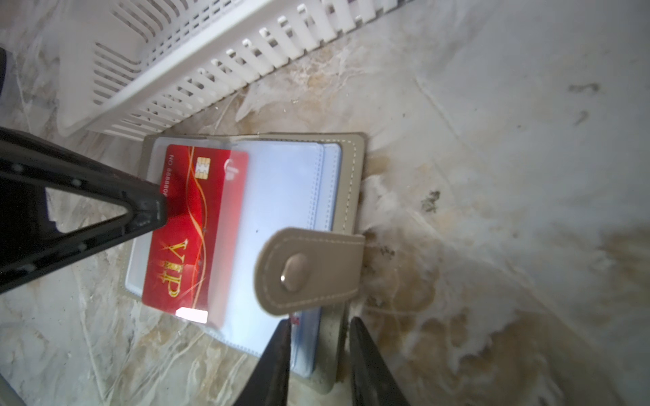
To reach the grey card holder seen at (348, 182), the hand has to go right.
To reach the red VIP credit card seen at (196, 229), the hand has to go left.
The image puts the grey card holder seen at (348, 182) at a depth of ten centimetres.
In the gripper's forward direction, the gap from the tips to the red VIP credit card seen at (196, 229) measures four centimetres.
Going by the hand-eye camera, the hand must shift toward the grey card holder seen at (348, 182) up.
